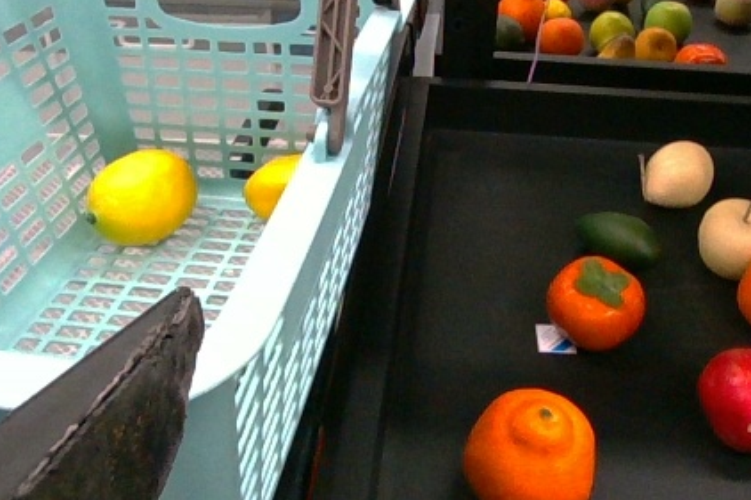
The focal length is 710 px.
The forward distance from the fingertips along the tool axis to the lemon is 34 centimetres.
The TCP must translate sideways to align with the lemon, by 20 centimetres to the left.
